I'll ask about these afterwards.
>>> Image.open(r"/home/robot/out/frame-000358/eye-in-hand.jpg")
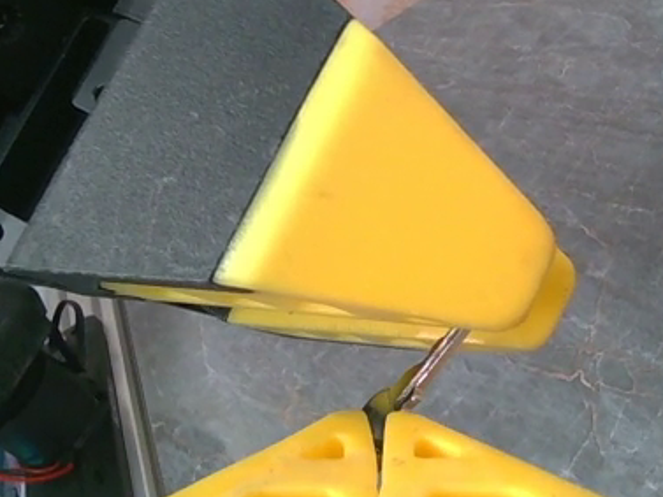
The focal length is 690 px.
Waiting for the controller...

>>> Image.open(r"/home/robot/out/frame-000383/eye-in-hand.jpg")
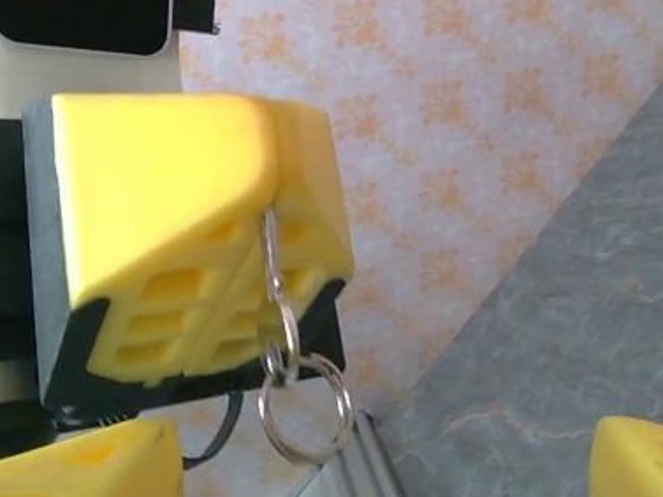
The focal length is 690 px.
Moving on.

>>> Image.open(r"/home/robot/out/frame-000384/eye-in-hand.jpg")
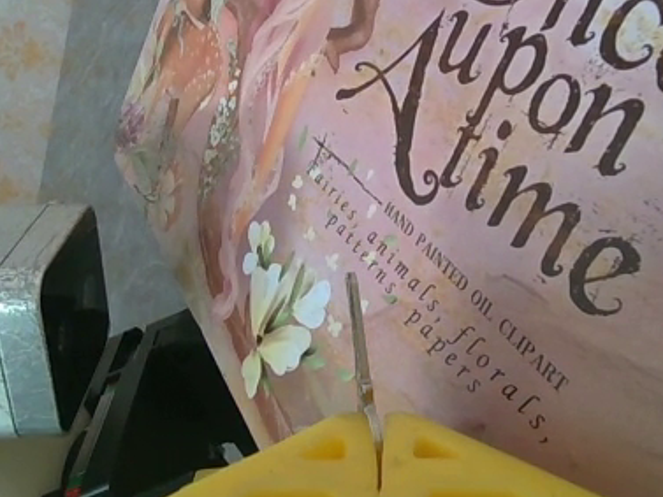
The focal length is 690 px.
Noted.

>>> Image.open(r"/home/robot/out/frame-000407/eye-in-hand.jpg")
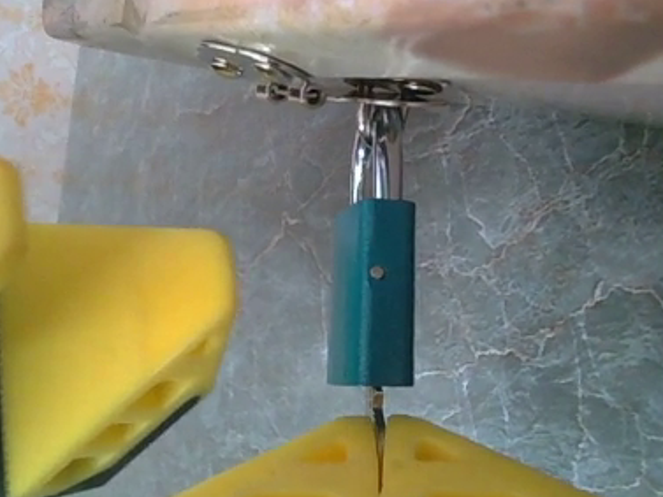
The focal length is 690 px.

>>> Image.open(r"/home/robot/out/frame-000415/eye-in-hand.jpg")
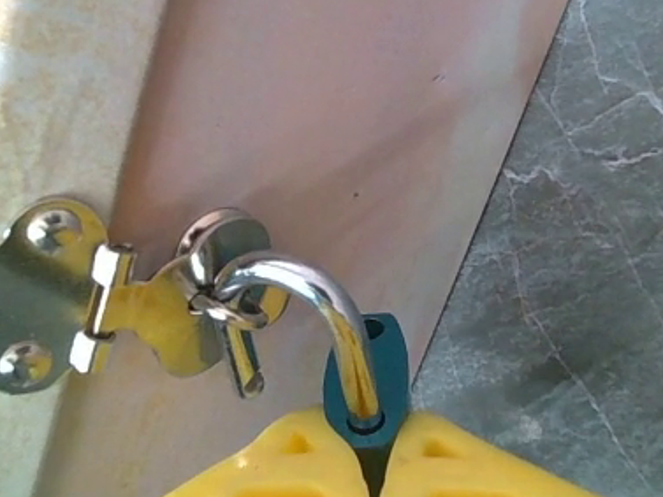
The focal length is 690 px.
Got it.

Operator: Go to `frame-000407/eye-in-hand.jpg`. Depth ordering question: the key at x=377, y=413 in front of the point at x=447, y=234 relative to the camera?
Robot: Yes.
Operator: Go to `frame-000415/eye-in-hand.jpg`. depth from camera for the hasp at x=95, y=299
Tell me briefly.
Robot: I'd estimate 0.077 m.
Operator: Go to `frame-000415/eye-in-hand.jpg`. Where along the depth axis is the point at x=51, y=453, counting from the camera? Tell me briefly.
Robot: It's about 0.088 m away.
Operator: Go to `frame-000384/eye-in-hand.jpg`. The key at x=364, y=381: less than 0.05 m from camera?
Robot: No.
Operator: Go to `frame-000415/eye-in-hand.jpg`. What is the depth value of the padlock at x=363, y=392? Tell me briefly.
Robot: Close to 0.085 m.
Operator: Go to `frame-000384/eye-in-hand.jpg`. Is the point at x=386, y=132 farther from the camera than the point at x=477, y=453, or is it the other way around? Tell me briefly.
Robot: The point at x=386, y=132 is farther.
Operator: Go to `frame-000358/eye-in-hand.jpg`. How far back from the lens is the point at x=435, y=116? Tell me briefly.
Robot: Around 0.080 m.
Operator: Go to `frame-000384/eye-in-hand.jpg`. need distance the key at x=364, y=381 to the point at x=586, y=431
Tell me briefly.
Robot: Around 0.042 m, point to point.
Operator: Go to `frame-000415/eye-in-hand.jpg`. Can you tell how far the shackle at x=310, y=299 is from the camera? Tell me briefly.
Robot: About 0.079 m.
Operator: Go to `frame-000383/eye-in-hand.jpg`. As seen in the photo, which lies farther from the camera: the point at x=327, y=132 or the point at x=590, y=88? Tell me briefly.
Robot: The point at x=590, y=88.
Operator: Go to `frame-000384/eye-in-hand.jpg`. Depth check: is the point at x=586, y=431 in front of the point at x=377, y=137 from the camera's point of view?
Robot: Yes.
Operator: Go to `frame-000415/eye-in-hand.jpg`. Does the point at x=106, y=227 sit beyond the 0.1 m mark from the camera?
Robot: No.
